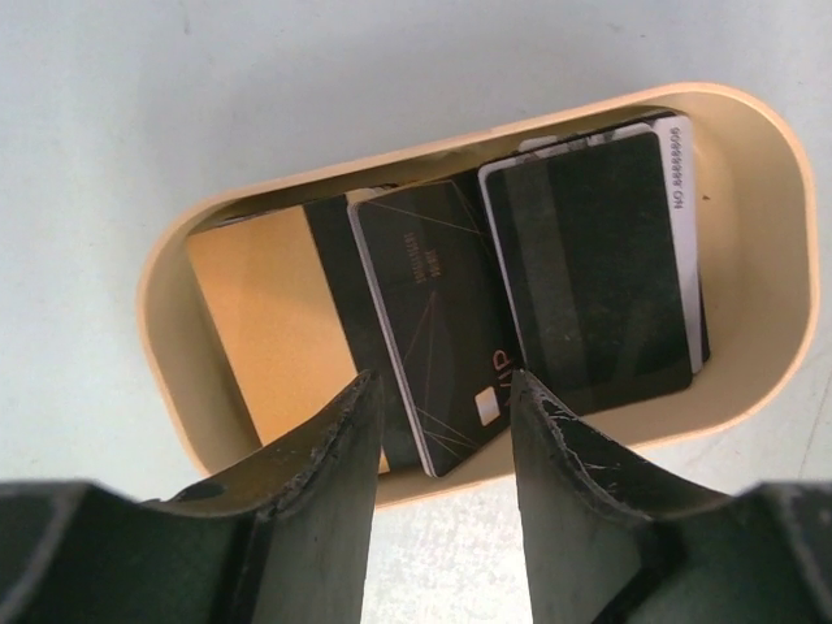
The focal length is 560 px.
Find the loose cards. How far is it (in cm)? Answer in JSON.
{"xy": [593, 268], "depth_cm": 17.5}
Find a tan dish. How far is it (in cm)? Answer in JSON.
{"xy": [793, 259], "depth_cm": 16.0}
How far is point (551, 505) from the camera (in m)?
0.084
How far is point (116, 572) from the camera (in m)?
0.036
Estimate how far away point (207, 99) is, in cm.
17.6
